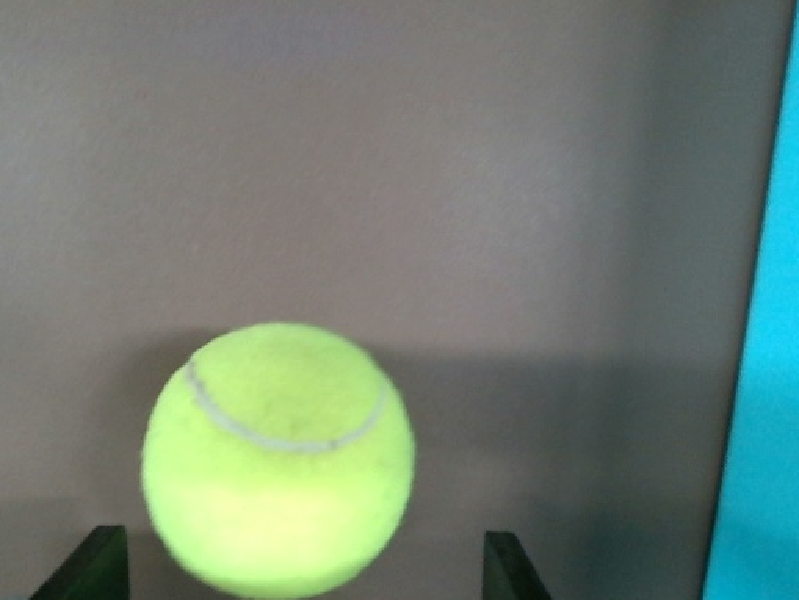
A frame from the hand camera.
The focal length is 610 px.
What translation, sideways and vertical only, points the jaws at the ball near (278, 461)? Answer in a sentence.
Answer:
In the wrist camera view, aligning the jaws with the ball near (278, 461) takes a move of 0.5 centimeters to the left and 3.2 centimeters up.
